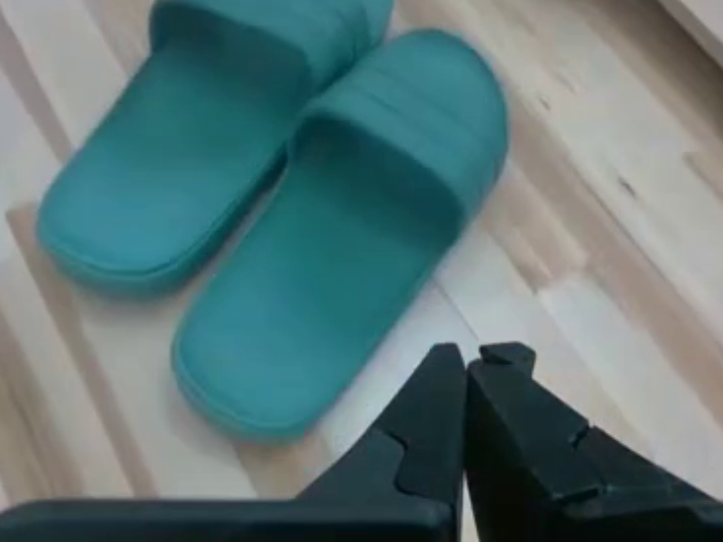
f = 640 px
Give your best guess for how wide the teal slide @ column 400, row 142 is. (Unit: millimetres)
Approx. 88 mm
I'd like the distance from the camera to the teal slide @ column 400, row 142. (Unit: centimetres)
Approx. 30.2 cm
